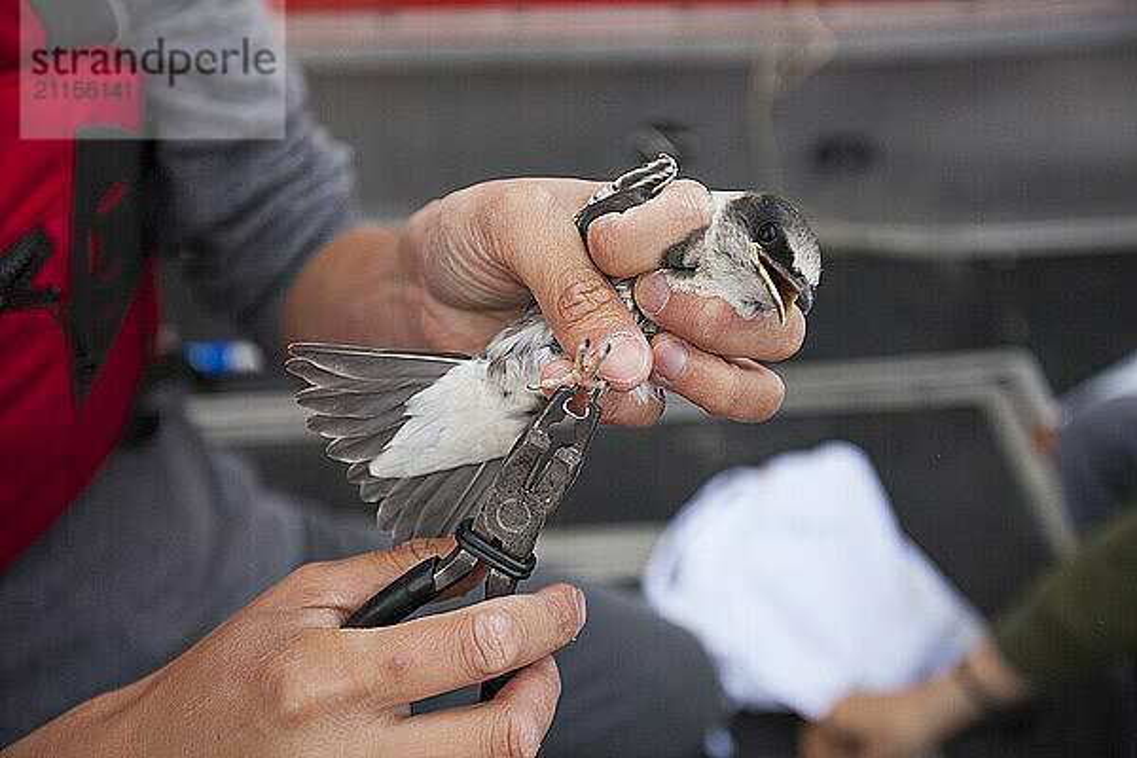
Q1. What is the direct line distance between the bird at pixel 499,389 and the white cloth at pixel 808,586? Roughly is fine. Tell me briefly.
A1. About 0.46 m, straight-line.

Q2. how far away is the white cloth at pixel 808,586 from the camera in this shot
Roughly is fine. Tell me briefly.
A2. I'd estimate 0.91 m.

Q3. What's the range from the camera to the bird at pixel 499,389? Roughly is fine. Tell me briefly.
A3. About 0.50 m.

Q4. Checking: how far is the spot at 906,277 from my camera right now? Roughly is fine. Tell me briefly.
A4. 1.05 m or so.

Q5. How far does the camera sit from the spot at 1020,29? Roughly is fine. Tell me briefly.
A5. About 1.02 m from the camera.

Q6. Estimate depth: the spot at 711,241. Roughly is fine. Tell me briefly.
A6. Depth: 0.46 m.

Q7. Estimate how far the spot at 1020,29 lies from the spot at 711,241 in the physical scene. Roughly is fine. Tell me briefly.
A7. It comes to 0.64 m.

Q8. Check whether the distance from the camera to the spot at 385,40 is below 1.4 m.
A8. Yes.

